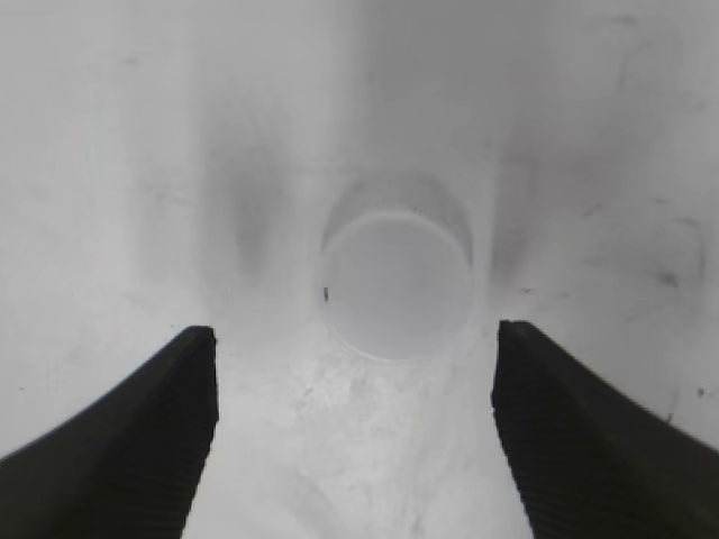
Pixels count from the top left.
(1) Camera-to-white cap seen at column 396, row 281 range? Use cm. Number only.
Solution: 14.4
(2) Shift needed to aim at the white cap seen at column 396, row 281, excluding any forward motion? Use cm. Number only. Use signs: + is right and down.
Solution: [1.1, -0.6]
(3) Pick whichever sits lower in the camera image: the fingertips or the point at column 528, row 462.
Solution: the point at column 528, row 462
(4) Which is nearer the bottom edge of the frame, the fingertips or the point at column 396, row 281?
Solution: the fingertips
